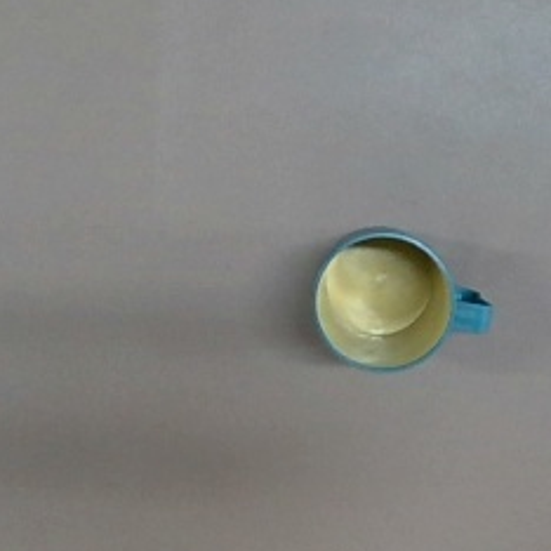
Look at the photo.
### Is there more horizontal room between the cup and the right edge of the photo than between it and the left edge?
No

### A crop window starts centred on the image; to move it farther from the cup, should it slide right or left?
Left

